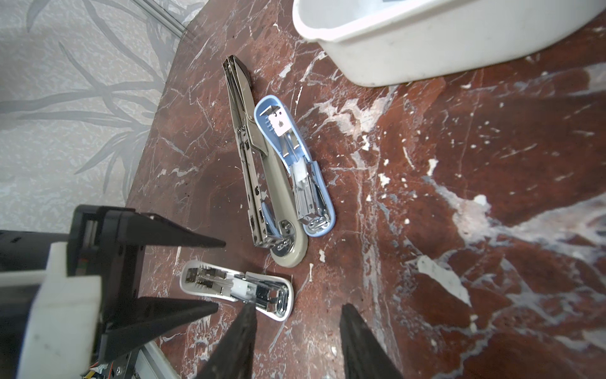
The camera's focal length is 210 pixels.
distance gripper fingertips→the white tub at (390, 42)?
(1) 3.1 cm
(2) 6.4 cm
(3) 13.4 cm
(4) 28.0 cm
(3)
